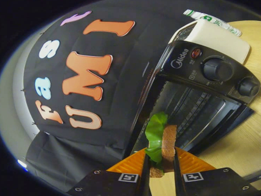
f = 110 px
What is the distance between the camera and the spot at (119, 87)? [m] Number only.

0.774

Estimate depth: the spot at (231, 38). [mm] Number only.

139

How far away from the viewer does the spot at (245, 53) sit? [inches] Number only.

5.5

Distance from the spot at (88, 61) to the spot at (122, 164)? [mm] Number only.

741

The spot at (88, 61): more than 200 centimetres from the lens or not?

no

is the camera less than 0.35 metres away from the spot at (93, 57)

no

